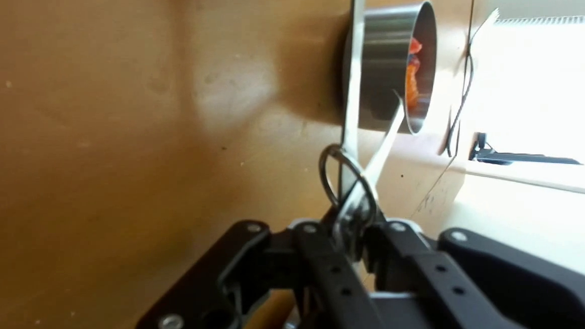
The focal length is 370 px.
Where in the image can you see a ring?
[324, 177]

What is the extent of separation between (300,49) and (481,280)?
116 millimetres

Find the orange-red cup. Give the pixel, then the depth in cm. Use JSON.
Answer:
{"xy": [385, 66], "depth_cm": 17.4}

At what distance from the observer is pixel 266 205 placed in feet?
0.55

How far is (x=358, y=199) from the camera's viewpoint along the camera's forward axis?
0.15 metres

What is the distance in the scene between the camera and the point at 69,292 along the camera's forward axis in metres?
0.10

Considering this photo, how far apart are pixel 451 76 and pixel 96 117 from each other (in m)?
0.39

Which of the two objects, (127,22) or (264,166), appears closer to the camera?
(127,22)

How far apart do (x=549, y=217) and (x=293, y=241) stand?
2.009 feet

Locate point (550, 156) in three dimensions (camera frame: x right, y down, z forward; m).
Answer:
(1.251, -0.039, 1.825)

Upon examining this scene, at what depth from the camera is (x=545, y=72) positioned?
1507 millimetres

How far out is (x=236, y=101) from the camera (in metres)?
0.14

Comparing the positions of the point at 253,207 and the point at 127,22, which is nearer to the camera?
the point at 127,22

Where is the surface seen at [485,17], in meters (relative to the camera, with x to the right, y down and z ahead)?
(0.252, -0.192, 0.490)

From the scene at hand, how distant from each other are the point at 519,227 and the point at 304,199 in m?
0.49

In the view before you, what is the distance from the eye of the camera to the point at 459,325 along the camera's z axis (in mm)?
78

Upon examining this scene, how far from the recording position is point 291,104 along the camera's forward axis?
16.9 centimetres

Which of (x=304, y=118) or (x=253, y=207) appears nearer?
(x=253, y=207)

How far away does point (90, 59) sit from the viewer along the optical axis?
9.3cm
